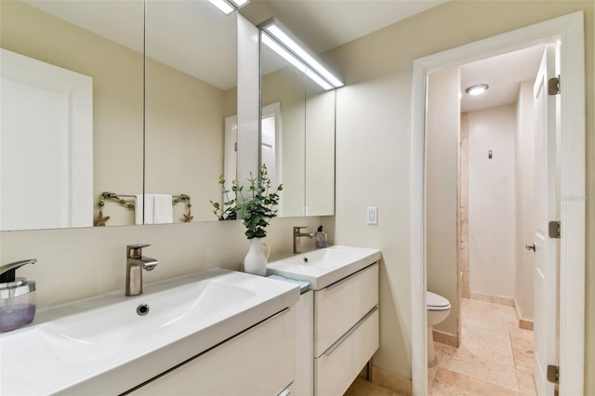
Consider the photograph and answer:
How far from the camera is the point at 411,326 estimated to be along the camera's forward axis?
5.56 ft

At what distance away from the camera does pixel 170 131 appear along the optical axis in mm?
1109

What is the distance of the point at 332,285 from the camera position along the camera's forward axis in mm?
1300

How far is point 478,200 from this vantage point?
3391 millimetres

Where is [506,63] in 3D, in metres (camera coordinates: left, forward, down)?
(-1.85, 2.36, -1.19)

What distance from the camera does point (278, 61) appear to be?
1688 mm

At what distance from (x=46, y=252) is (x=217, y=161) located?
704 mm

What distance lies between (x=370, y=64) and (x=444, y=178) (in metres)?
1.17

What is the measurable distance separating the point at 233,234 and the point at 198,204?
28cm

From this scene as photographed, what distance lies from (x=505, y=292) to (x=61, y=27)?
432 cm

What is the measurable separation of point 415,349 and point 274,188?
1336mm

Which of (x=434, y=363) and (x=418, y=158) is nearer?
(x=418, y=158)

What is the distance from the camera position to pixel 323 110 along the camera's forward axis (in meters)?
2.05

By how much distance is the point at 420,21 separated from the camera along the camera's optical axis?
1.70 metres

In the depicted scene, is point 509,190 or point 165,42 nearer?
point 165,42

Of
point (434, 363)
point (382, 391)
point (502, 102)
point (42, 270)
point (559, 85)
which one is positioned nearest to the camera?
point (42, 270)

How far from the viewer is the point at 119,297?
91cm

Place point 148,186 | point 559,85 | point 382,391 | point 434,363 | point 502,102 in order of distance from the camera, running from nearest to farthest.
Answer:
point 148,186, point 559,85, point 382,391, point 434,363, point 502,102

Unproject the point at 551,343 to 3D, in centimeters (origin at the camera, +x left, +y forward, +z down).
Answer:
(-133, 139, 76)

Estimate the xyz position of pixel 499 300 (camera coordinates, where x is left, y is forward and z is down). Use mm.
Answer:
(-2426, 3188, 1233)

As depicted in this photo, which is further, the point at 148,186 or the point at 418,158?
the point at 418,158

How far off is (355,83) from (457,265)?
1.76 m

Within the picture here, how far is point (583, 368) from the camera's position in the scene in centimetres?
125
